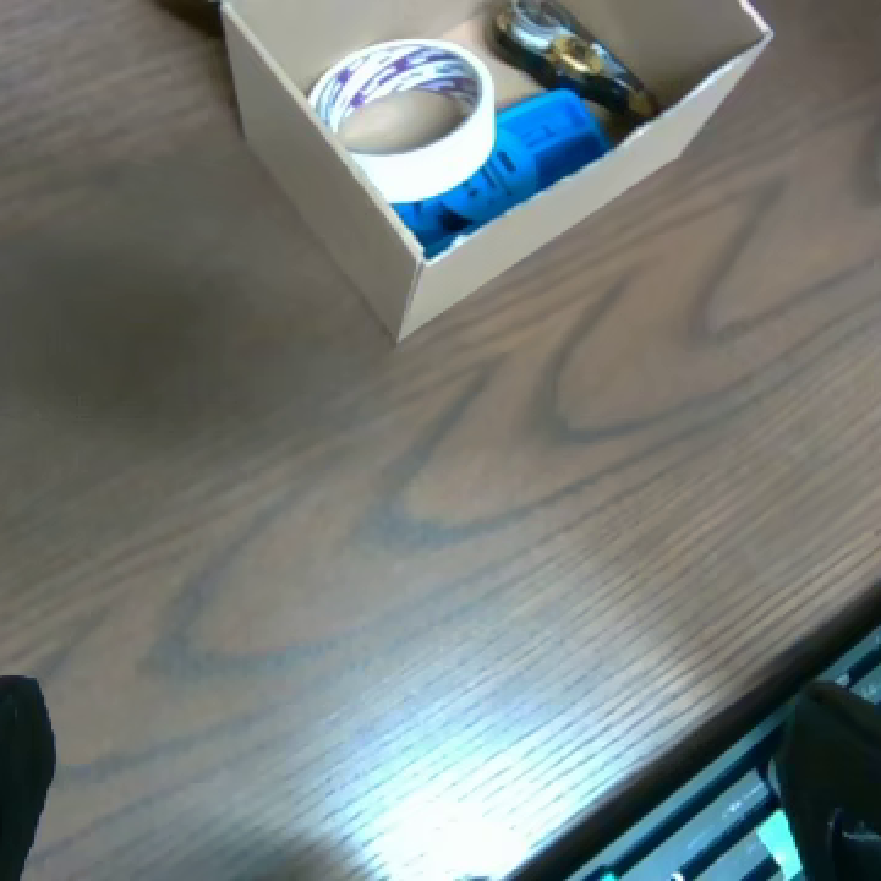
teleop check: sideways distance from claw to the tape roll at pixel (400, 64)? Tell me briefly.
Answer: 7 mm to the left, more or less.
Compute the distance along the gripper's forward axis from the finger tips to the tape roll at pixel (400, 64). Tell me briefly.
Answer: Around 379 mm to go.
Which vertical way does the arm shift, in its camera's picture, to aim straight at the tape roll at pixel (400, 64)? Tell me briefly.
Answer: That's a move up.
